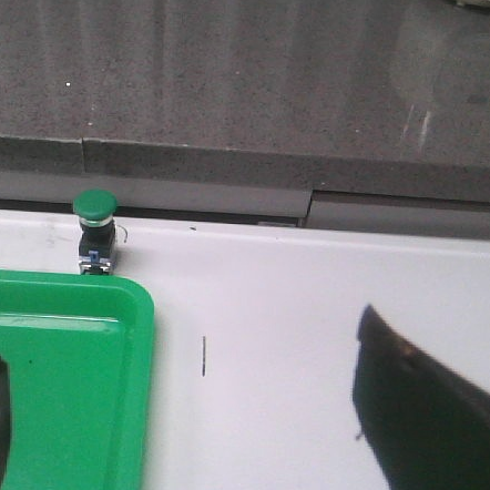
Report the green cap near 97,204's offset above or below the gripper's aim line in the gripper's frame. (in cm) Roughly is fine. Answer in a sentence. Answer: The up/down offset of the green cap near 97,204 from the tool axis, in gripper coordinates, is 8cm down.
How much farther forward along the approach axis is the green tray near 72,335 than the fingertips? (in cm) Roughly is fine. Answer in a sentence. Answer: Only counting the approach direction, the green tray near 72,335 is forward of the fingertip plane by 29cm.
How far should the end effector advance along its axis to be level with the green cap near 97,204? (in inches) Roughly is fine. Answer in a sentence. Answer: Only counting the approach direction, the green cap near 97,204 is forward of the fingertip plane by 14in.
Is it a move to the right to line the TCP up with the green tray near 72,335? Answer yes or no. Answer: No
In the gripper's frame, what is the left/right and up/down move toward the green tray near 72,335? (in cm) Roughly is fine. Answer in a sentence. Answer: The alignment correction needed for the green tray near 72,335 in the gripper's frame is 8cm to the left and 17cm down.
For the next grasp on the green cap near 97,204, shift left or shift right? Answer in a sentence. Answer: Relative to the end effector, the green cap near 97,204 falls on the left.
